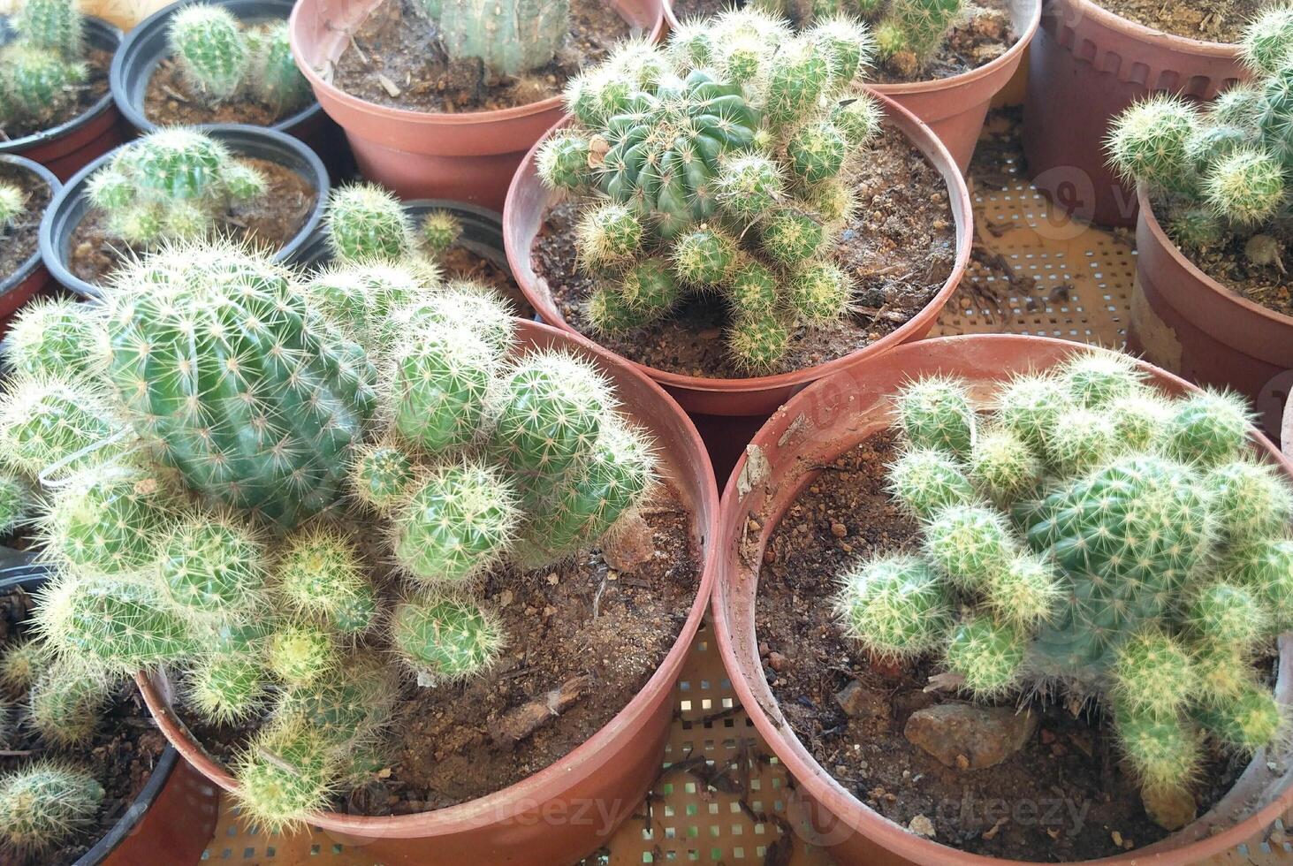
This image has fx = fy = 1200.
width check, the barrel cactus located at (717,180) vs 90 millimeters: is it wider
Yep
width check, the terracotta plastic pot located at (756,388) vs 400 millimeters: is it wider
Nope
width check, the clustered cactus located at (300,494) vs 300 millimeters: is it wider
Nope
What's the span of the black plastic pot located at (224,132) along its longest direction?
132 millimeters
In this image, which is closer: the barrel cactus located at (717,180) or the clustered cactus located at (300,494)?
The clustered cactus
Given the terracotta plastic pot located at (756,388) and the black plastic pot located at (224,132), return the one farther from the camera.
The black plastic pot
